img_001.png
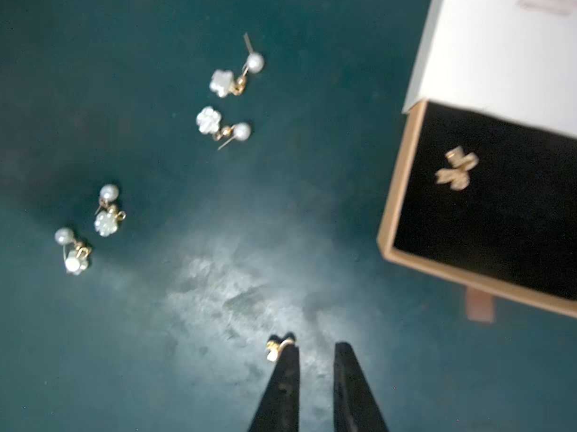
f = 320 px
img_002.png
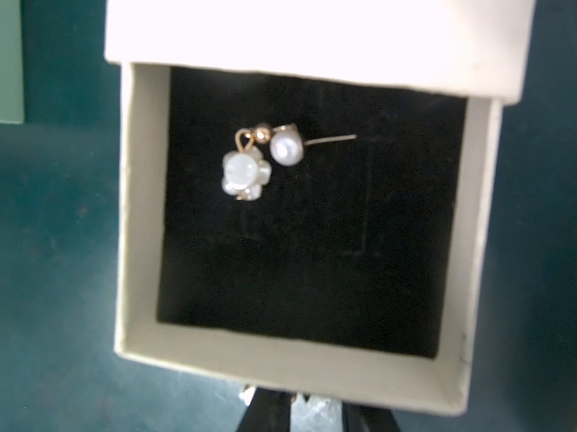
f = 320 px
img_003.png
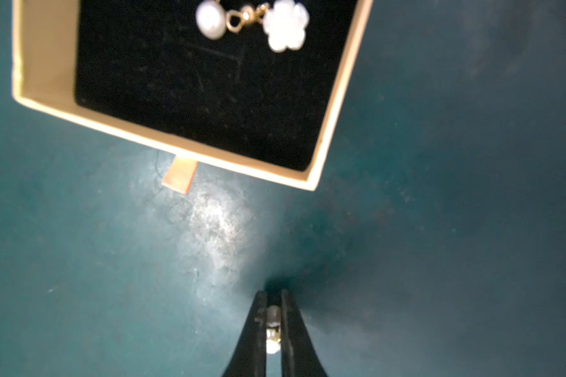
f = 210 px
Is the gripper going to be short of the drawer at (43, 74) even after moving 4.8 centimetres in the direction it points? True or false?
False

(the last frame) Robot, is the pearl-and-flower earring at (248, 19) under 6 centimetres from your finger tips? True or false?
False

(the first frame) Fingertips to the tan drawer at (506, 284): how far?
About 9.5 centimetres

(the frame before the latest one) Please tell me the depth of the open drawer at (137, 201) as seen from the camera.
About 7.4 centimetres

